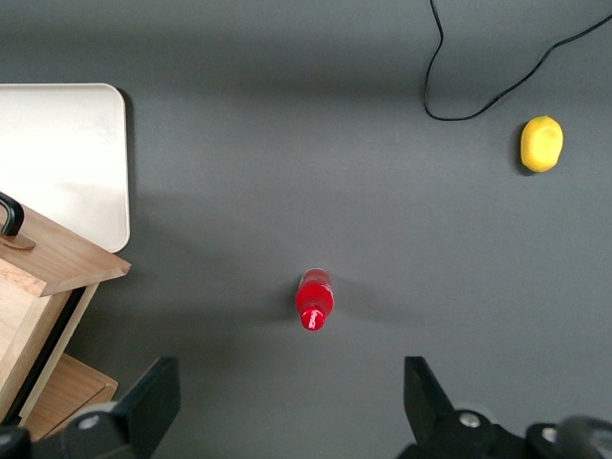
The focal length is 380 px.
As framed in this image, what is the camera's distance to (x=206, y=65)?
599mm

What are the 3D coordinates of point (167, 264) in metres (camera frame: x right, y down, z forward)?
(-0.226, 0.058, 0.628)

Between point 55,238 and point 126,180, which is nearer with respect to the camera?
point 55,238

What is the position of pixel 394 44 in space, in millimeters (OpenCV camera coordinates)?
(137, -286, 588)

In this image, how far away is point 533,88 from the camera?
58.7 cm

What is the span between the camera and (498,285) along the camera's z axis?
0.613 meters

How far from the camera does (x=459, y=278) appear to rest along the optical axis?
61.4 cm

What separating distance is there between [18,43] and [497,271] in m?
0.842

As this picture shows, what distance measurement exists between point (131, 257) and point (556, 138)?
680mm

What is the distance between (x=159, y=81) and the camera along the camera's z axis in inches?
23.76

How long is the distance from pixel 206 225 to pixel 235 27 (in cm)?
31.2

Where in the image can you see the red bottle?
(314, 299)

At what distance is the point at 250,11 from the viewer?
1.937 feet

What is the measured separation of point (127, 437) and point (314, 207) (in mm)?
520

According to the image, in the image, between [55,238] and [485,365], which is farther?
[485,365]

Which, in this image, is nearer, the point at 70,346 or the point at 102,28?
the point at 102,28

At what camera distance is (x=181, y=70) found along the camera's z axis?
0.601 meters

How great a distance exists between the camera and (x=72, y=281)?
14.18 inches
